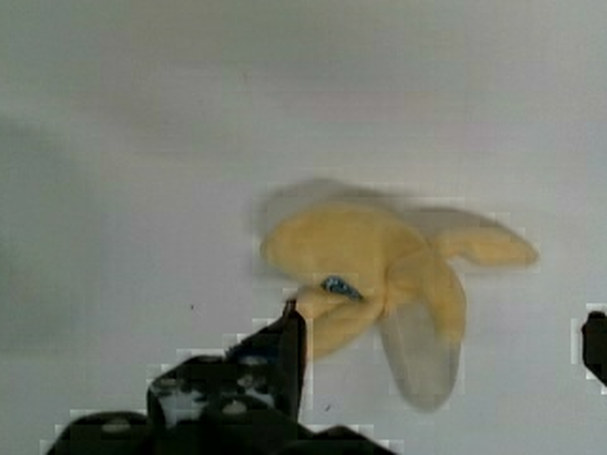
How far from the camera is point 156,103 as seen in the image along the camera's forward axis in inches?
11.29

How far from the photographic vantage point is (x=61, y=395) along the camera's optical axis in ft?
0.90

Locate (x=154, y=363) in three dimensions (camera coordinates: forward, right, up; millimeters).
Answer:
(275, -69, -63)

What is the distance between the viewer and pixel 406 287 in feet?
0.89

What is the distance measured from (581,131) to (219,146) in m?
0.18

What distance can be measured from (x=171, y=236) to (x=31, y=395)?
0.10 m

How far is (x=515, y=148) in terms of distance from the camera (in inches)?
11.15

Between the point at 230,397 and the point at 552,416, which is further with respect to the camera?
the point at 552,416

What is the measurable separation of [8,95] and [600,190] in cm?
28.9

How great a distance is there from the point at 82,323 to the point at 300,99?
0.15 metres

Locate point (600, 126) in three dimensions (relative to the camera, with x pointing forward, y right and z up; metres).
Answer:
(0.282, 0.146, 0.050)

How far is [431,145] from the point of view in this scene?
0.940 feet

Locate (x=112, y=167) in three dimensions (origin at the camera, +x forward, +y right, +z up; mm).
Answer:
(287, -92, 29)

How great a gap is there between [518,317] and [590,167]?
0.269ft

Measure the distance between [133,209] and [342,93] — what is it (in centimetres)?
11.6

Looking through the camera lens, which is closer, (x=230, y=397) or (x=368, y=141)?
(x=230, y=397)

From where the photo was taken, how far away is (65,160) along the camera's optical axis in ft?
0.95

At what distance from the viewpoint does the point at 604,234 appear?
0.889 feet

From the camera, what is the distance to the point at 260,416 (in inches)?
3.84

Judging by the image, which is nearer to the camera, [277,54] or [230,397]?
[230,397]

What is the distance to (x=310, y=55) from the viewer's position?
11.30 inches
